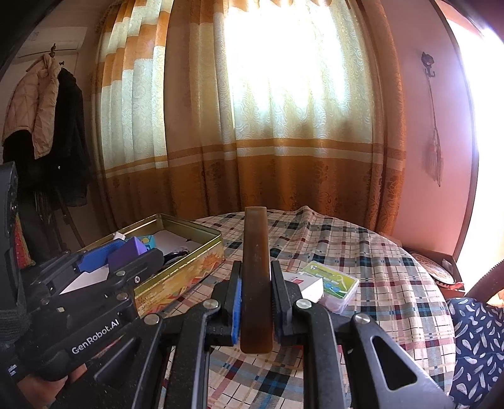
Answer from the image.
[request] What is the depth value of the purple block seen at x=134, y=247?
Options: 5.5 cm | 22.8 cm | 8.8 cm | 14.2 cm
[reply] 14.2 cm
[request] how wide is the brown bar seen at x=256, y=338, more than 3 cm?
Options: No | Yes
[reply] No
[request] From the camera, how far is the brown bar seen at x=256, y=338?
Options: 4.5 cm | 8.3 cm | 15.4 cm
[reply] 8.3 cm
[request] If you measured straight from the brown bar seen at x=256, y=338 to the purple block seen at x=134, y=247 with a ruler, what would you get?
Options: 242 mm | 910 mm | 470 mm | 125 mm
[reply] 125 mm
